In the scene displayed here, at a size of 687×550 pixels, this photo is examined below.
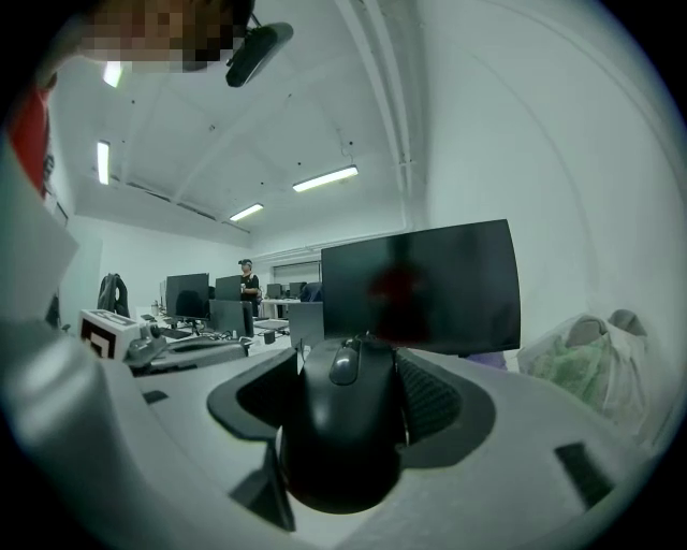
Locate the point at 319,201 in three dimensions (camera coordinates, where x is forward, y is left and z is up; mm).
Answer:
(4164, 705, 1861)

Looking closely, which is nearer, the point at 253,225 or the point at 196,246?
the point at 196,246

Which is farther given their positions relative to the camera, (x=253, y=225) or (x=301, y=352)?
(x=253, y=225)

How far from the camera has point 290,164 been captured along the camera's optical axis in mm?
2839

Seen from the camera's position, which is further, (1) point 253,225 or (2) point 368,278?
(1) point 253,225

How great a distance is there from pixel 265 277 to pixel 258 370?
18.909 ft

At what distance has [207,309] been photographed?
3.241ft

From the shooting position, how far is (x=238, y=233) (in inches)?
194.53

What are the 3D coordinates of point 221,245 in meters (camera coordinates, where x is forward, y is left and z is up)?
(4.314, 3.877, 0.764)

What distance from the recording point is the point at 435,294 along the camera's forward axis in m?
0.42

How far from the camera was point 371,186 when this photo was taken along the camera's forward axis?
11.717 feet

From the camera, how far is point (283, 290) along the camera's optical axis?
487.8 cm

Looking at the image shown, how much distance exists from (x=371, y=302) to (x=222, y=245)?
18.350 feet

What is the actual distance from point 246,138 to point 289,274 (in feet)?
12.70

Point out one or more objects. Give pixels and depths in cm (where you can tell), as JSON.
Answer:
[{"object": "dark monitor", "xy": [424, 285], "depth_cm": 43.5}, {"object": "mouse", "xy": [347, 429]}]

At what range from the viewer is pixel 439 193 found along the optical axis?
187.1 cm

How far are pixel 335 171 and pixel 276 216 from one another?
10.283 feet

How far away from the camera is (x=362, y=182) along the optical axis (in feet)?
11.29
